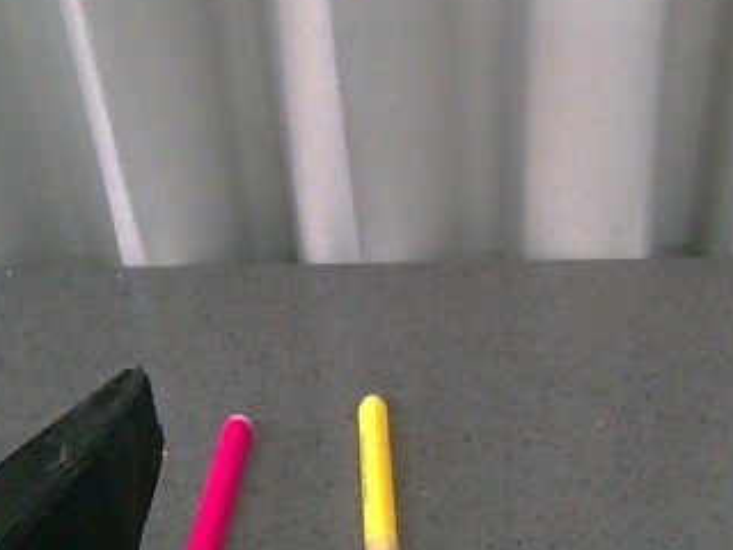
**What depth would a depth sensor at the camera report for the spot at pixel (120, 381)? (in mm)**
98 millimeters

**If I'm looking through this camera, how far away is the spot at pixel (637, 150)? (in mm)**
593 millimeters

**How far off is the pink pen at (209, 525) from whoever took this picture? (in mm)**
456 millimeters

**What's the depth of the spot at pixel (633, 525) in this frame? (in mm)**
447 millimeters

